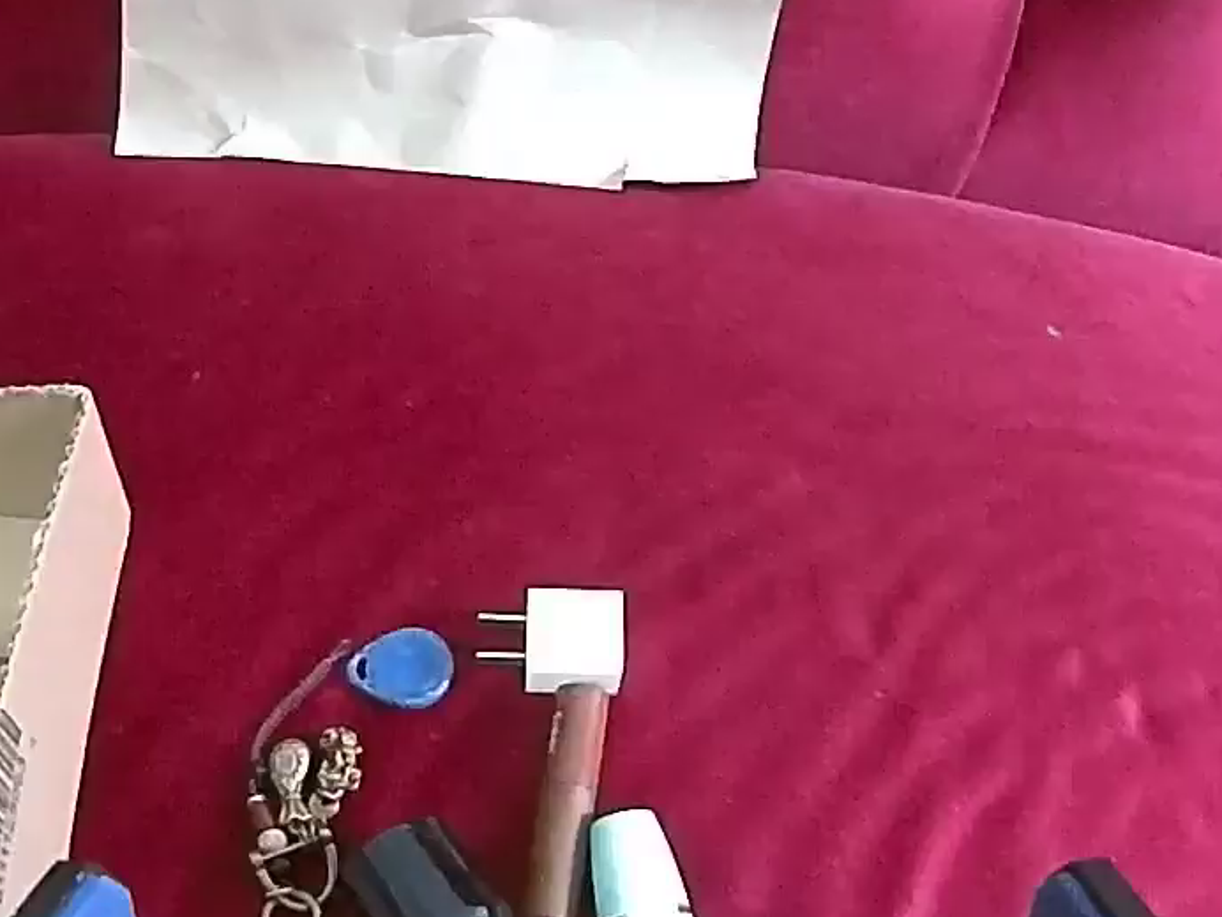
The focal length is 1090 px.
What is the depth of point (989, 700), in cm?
35.8
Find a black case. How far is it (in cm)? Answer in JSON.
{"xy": [426, 896], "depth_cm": 27.1}
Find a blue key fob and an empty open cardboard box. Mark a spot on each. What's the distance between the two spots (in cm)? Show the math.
Blue key fob: pixel (403, 666), depth ~ 33.7 cm
Empty open cardboard box: pixel (46, 675), depth ~ 26.7 cm
Offset across the image ~ 8.8 cm
Depth offset = 33.7 - 26.7 = 7.0 cm
Distance = sqrt(offset across the image**2 + depth offset**2) = sqrt(8.8**2 + 7.0**2) = 11.2 cm
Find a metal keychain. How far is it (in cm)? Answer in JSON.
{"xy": [302, 834], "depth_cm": 30.4}
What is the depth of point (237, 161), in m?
0.47
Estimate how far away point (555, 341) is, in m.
0.42
